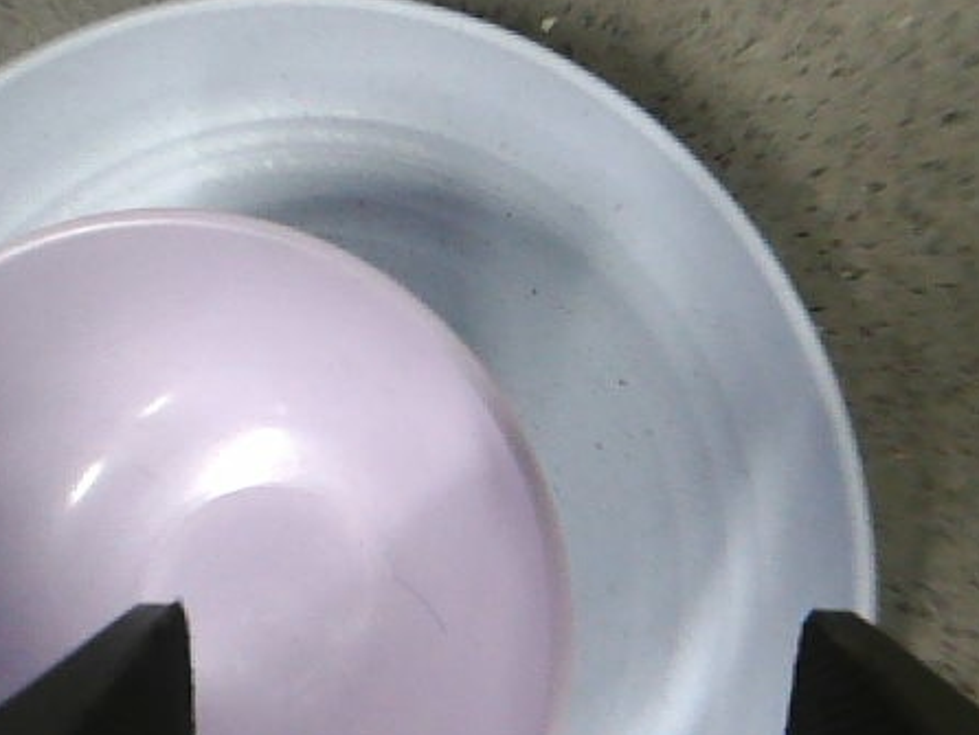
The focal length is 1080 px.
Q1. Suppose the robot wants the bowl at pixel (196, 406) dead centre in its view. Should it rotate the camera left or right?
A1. left

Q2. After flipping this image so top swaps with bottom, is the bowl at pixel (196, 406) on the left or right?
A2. left

